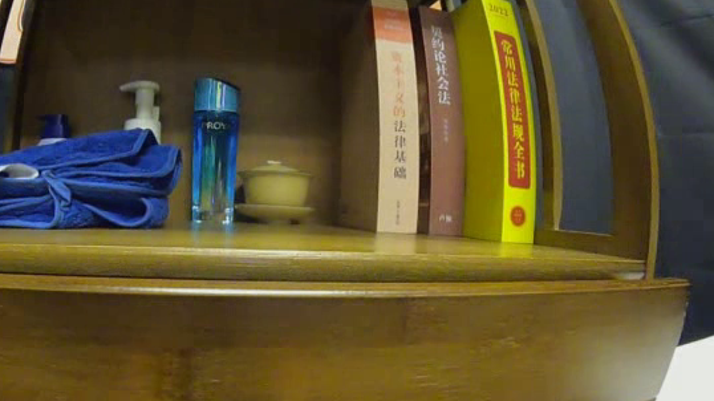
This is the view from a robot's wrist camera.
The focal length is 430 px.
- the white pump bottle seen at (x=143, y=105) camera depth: 455 millimetres
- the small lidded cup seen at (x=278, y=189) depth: 448 millimetres
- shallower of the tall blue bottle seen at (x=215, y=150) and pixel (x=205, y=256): pixel (x=205, y=256)
